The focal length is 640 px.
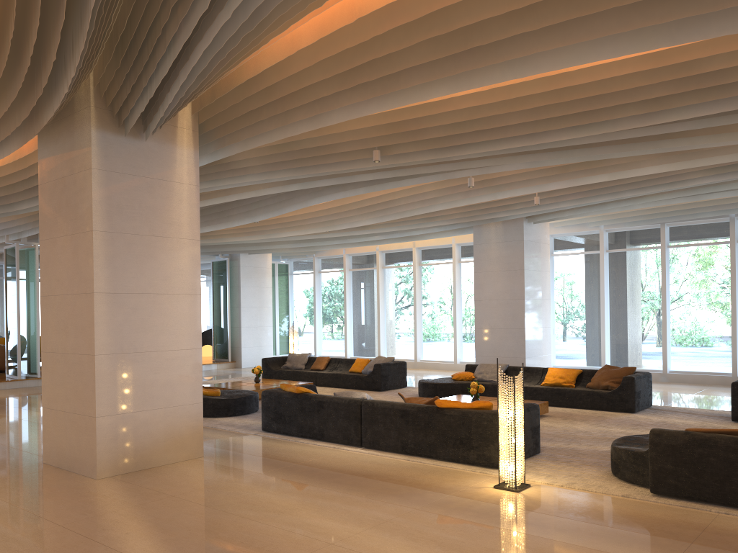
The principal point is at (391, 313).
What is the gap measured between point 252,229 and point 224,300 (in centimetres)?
488

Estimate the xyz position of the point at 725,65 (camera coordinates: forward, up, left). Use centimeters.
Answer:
(565, 219, -296)

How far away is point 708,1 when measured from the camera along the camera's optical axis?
13.9 ft

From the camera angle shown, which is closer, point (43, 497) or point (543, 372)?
point (43, 497)

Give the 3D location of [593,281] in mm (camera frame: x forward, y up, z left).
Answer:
(15326, 755, -4853)

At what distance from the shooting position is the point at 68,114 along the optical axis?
670 cm

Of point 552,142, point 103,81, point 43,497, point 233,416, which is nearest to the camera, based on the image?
point 43,497

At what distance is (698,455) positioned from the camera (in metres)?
5.24

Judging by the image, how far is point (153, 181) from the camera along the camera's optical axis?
22.7 ft

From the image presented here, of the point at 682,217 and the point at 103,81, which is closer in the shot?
the point at 103,81

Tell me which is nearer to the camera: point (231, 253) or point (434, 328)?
point (434, 328)

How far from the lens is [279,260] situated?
22.1 metres

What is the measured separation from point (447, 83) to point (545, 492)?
3.70 meters

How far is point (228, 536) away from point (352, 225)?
989 centimetres

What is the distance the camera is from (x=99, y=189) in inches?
254

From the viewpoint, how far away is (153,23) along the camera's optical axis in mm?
4781

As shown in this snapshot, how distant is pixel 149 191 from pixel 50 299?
162 centimetres

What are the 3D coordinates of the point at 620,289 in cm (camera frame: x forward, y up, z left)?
(1493, 57, -535)

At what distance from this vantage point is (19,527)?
4981 millimetres

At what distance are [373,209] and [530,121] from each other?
19.8 ft

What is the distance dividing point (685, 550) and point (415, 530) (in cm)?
186

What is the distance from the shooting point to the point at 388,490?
19.2 feet

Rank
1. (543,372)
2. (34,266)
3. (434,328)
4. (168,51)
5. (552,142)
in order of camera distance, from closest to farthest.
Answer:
1. (168,51)
2. (552,142)
3. (543,372)
4. (34,266)
5. (434,328)
